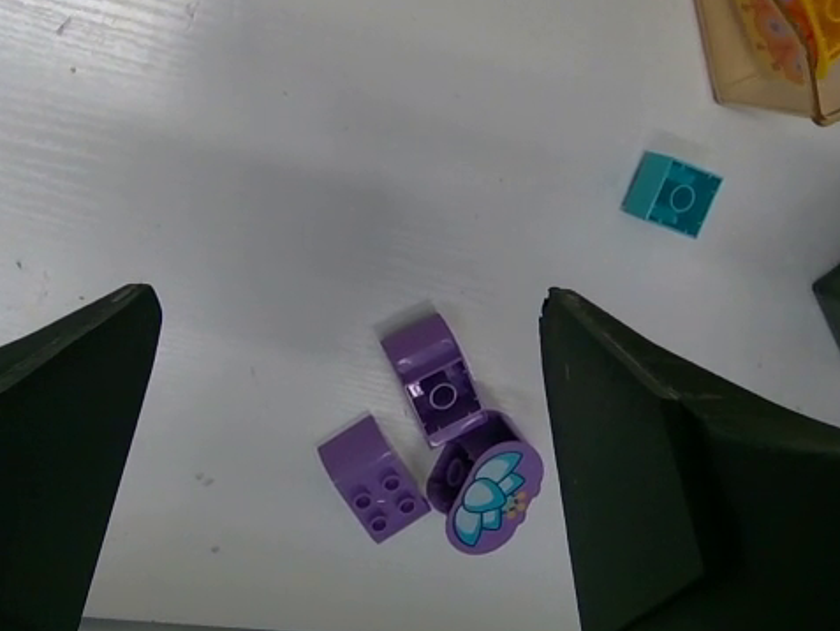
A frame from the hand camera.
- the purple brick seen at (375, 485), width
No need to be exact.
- About 3 cm
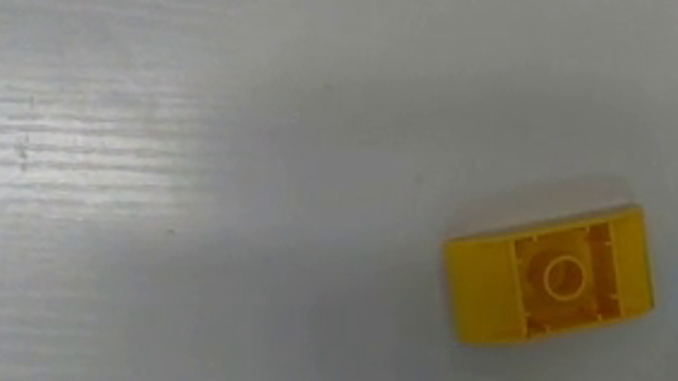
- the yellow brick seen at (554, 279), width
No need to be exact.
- About 3 cm
